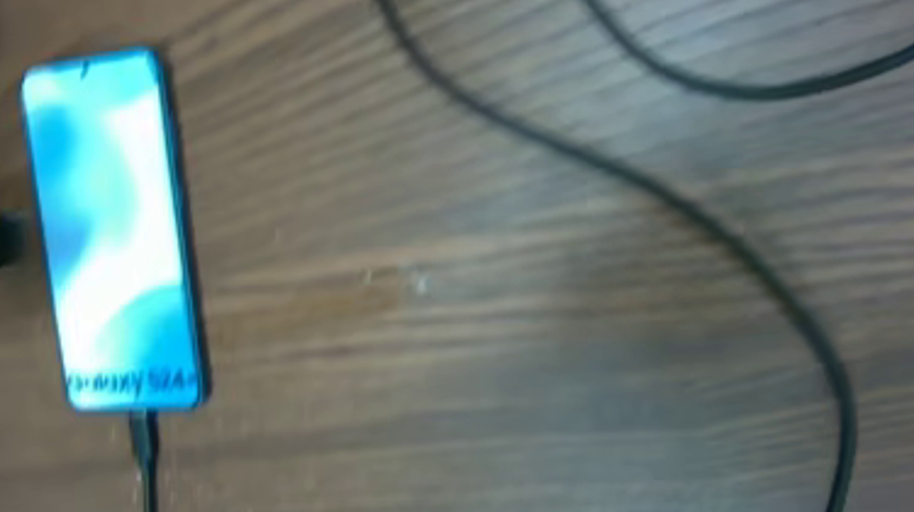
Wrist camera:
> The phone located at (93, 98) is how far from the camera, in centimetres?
The depth is 34.3 centimetres.
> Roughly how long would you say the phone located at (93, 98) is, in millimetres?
Somewhere around 156 millimetres.
